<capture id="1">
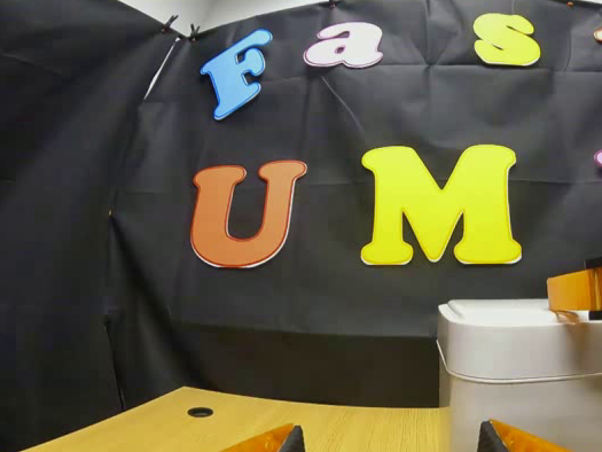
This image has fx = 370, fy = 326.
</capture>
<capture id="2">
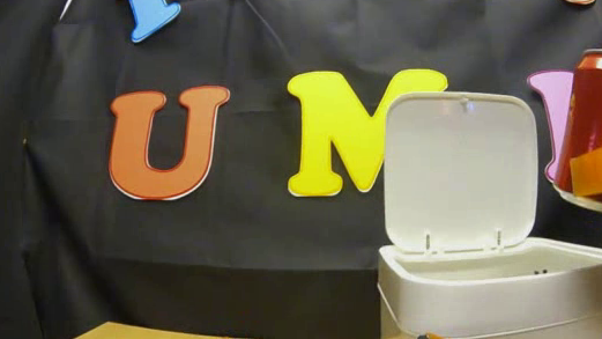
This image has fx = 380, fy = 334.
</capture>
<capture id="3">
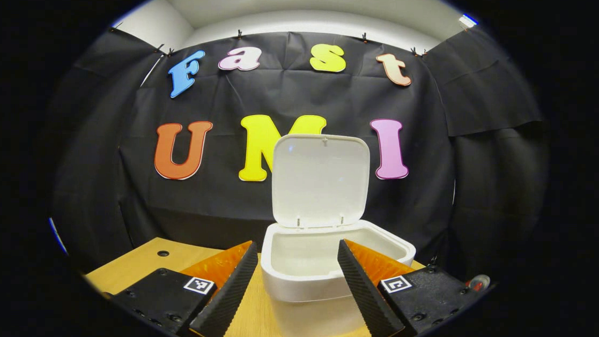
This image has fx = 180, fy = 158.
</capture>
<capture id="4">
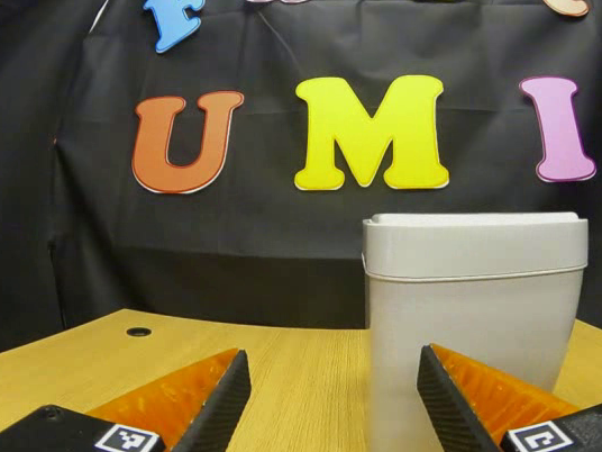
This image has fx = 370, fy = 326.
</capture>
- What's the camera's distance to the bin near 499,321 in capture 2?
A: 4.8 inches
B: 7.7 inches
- B: 7.7 inches
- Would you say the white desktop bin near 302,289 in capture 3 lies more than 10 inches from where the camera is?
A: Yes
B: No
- B: No
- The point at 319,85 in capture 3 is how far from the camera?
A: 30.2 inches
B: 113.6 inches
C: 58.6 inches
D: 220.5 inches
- A: 30.2 inches
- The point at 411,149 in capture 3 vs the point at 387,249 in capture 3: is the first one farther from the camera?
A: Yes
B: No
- A: Yes
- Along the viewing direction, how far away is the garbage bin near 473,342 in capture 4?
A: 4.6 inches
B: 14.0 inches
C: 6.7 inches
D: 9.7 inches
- D: 9.7 inches
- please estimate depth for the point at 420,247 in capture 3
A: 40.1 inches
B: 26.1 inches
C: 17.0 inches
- B: 26.1 inches
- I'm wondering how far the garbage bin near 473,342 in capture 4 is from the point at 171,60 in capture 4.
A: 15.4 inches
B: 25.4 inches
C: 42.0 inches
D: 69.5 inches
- C: 42.0 inches
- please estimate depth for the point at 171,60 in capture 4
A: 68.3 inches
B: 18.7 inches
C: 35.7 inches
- C: 35.7 inches
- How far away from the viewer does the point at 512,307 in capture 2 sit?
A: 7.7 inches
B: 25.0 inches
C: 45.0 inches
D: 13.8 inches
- A: 7.7 inches
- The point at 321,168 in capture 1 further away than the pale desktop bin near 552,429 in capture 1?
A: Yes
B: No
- A: Yes
